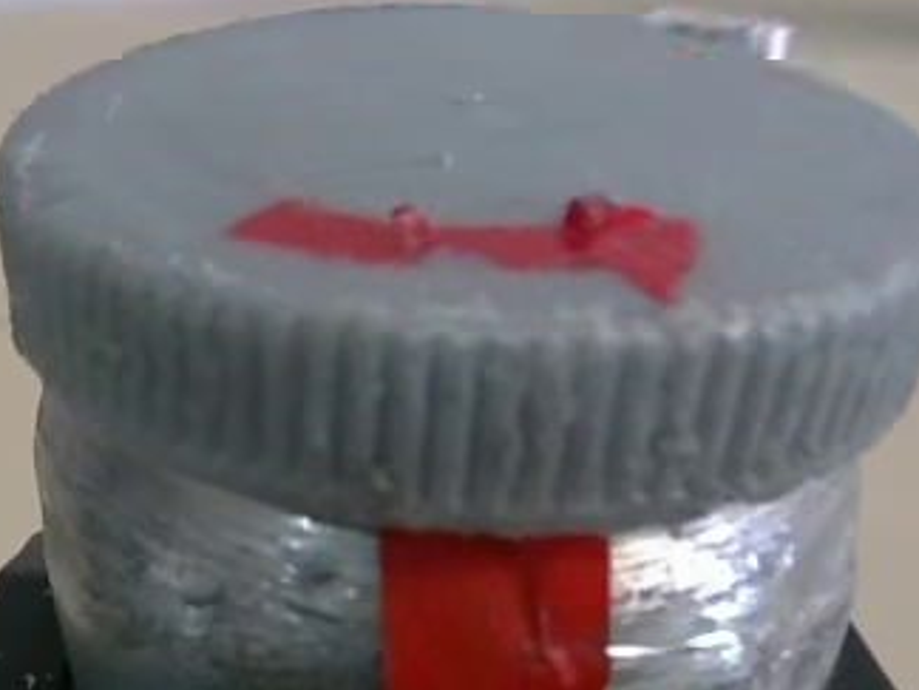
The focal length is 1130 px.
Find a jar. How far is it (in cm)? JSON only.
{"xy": [432, 268], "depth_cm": 5.3}
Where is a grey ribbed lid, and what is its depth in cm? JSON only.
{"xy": [591, 112], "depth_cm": 6.6}
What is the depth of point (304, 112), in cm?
6.5
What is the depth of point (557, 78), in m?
0.070
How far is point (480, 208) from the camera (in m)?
0.057
